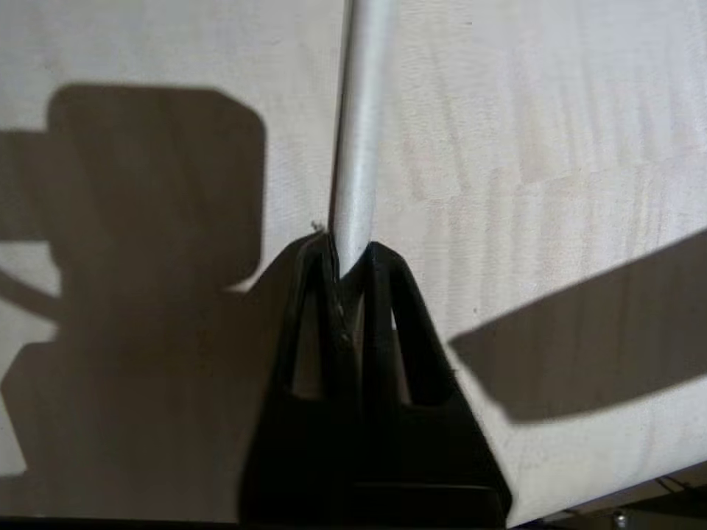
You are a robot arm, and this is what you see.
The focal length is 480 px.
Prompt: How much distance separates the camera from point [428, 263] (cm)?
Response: Roughly 13.7 centimeters

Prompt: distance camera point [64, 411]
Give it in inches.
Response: Roughly 4.4 inches

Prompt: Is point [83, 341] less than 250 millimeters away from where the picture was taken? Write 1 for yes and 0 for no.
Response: 1

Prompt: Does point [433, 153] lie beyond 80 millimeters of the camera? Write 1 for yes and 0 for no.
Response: 1

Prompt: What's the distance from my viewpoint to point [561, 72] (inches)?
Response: Roughly 5.5 inches

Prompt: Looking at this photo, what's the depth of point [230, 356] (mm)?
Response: Roughly 124 millimeters

